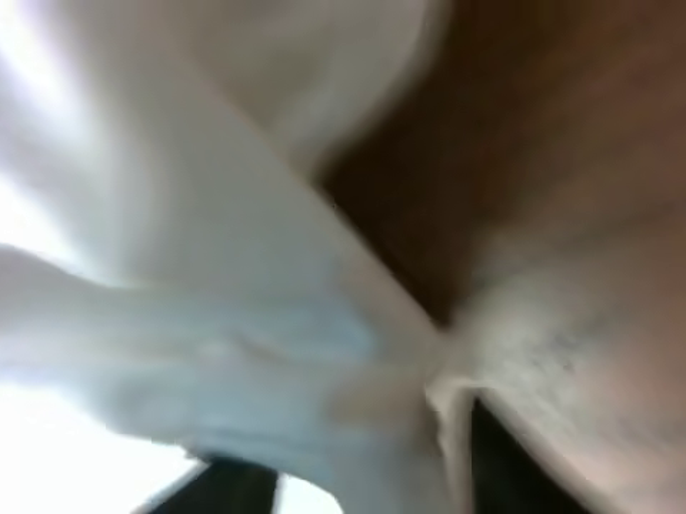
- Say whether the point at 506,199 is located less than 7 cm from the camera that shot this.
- no
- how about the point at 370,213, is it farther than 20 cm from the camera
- no
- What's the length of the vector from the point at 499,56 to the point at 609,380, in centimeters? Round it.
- 7 cm
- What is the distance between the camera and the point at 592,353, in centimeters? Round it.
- 10 cm
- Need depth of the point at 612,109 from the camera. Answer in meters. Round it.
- 0.08 m
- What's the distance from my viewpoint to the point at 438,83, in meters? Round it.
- 0.08 m
